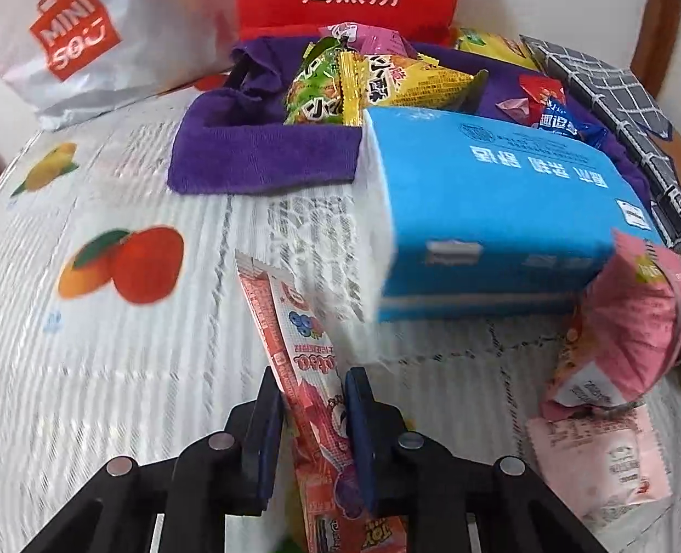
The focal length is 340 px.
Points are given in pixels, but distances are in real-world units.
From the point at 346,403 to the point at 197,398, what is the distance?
6.1cm

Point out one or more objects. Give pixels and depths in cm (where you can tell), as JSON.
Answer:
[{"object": "white shopping bag", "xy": [62, 37]}, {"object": "worktop", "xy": [62, 349], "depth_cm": 12.2}, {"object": "blue tissue pack", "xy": [501, 218], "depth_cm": 10.3}, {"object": "purple towel", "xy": [243, 152], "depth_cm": 16.6}, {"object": "long red candy strip", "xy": [315, 382], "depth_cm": 10.2}]

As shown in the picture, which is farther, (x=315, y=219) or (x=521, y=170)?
(x=315, y=219)

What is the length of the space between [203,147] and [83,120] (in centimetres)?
24.5

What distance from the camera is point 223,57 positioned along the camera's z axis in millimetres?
301

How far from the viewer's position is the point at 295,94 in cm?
18.6

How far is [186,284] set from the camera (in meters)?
0.149

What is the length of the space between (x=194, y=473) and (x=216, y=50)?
382mm

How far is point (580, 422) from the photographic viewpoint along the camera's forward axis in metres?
0.107

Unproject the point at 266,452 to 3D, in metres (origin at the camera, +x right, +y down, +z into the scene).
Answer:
(-0.017, 0.042, 0.072)

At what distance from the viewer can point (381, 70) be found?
0.531 feet

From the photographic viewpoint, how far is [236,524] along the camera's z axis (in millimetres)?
91

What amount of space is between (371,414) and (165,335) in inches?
3.88

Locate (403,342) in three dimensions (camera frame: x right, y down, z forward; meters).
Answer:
(0.027, 0.028, 0.138)

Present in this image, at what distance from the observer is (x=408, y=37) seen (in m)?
0.287

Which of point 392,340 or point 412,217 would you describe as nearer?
point 412,217

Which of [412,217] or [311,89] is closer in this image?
[412,217]

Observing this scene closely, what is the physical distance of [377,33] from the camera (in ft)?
0.637
